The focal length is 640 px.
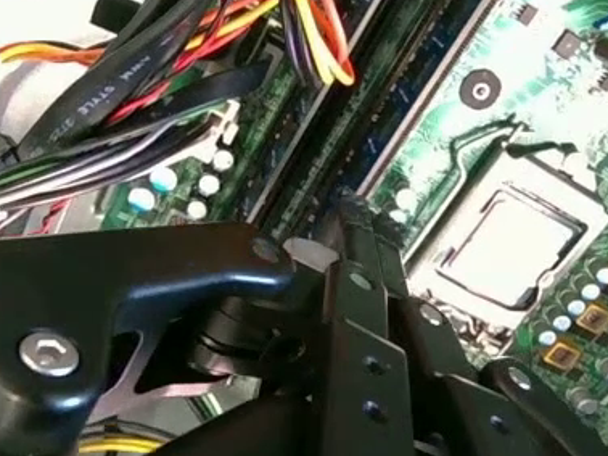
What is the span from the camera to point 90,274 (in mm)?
88

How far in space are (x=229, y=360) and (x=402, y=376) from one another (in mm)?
32

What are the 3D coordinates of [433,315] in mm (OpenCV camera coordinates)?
(26, 17, 127)

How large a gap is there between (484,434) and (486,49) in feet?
0.408

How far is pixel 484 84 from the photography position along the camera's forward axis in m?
0.185

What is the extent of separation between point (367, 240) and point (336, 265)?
0.026 m

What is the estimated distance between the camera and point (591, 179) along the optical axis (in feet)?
0.649

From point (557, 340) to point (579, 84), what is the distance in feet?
0.297

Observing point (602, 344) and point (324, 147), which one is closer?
point (324, 147)

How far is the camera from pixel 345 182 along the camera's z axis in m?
0.193

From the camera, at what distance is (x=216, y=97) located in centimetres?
14.0

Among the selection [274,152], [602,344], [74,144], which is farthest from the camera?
[602,344]

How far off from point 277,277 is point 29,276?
0.043 metres

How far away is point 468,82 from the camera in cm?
18.4

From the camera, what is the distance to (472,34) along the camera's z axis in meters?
0.173

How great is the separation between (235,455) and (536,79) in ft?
0.492

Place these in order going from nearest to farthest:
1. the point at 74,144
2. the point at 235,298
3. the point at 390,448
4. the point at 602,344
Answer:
1. the point at 390,448
2. the point at 235,298
3. the point at 74,144
4. the point at 602,344

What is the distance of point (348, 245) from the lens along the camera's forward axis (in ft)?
0.468

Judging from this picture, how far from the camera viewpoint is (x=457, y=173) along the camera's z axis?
0.647ft

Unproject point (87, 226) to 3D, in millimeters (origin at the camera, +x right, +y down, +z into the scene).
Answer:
(-70, 0, 209)

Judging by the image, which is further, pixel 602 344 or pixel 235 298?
pixel 602 344

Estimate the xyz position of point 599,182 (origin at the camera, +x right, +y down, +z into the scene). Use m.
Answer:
(0.093, -0.014, 0.201)

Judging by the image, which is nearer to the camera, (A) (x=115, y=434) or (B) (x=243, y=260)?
(B) (x=243, y=260)
